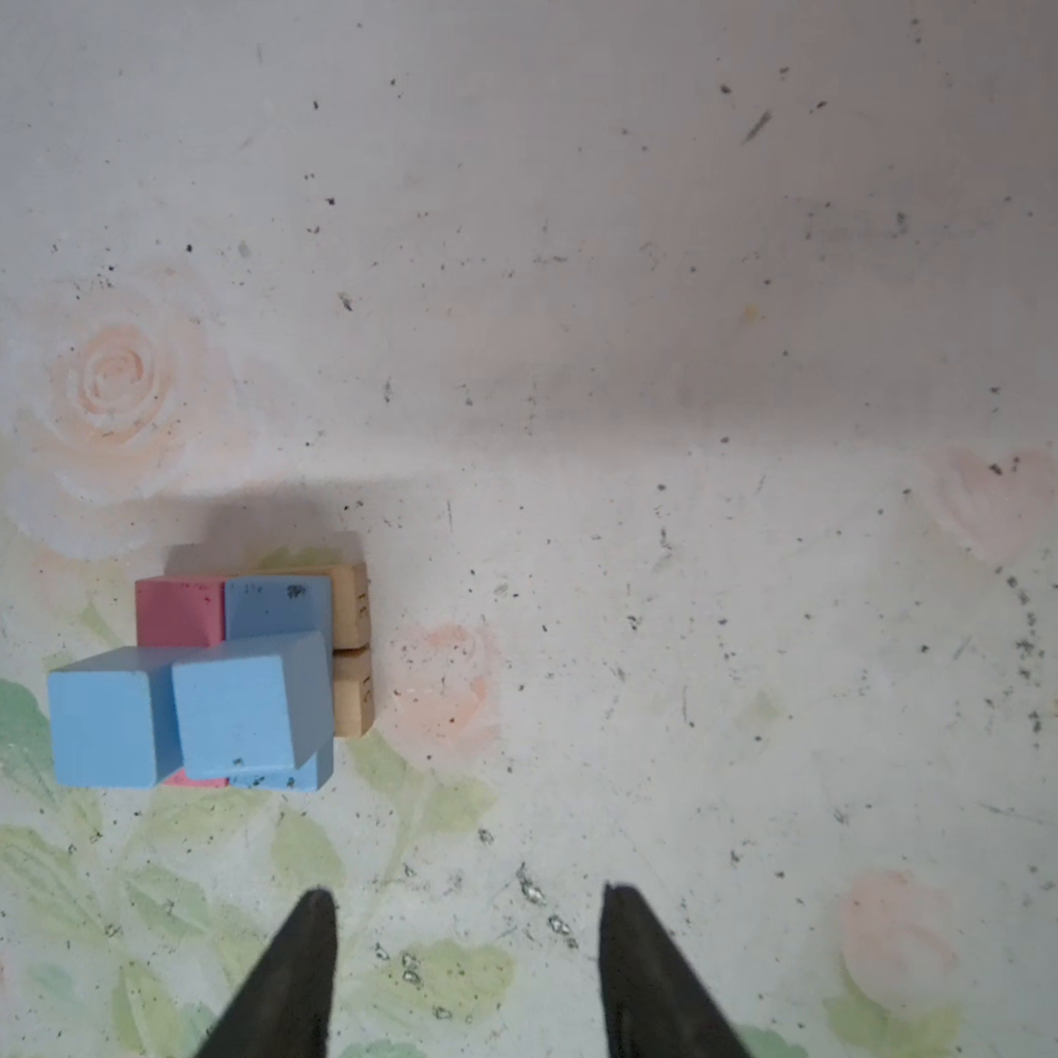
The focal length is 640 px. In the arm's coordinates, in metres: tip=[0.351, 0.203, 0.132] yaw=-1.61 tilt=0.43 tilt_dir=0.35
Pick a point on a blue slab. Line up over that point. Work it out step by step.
Blue slab: at (106, 694)
Where the gripper would land: (523, 692)
Offset right in the picture: about -0.104 m
Offset up in the picture: about 0.013 m
Picture right, in the arm's axes = (cos(yaw), sin(yaw)) = (cos(-1.61), sin(-1.61)) = (-0.039, -0.999)
Picture up, in the arm's axes = (-sin(yaw), cos(yaw)) = (0.999, -0.039)
Move = offset right * picture right + offset up * picture up = -0.104 * (-0.039, -0.999) + 0.013 * (0.999, -0.039) = (0.017, 0.103) m
Goal = tip + move = (0.351, 0.203) + (0.017, 0.103) = (0.368, 0.306) m
Length of the move = sqrt(0.017^2 + 0.103^2) = 0.104 m
Lined up to begin with (within 0.02 m)? 0.104 >= 0.02, so no
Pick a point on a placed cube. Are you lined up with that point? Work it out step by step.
Placed cube: at (176, 602)
Where the gripper would land: (523, 692)
Offset right in the picture: about -0.103 m
Offset up in the picture: about 0.031 m
Picture right, in the arm's axes = (cos(yaw), sin(yaw)) = (cos(-1.61), sin(-1.61)) = (-0.039, -0.999)
Picture up, in the arm's axes = (-sin(yaw), cos(yaw)) = (0.999, -0.039)
Move = offset right * picture right + offset up * picture up = -0.103 * (-0.039, -0.999) + 0.031 * (0.999, -0.039) = (0.035, 0.102) m
Goal = tip + move = (0.351, 0.203) + (0.035, 0.102) = (0.386, 0.305) m
Length of the move = sqrt(0.035^2 + 0.102^2) = 0.108 m
Lined up (within 0.02 m)? 0.108 >= 0.02, so no
